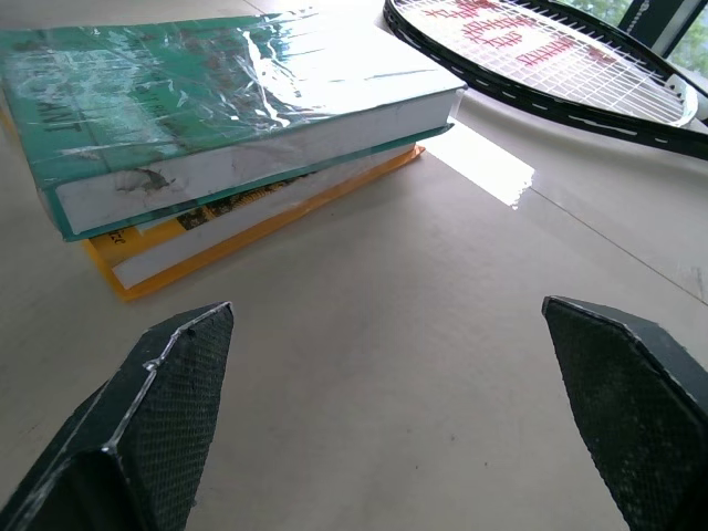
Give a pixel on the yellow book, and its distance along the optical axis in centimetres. (238, 226), 21.7 centimetres
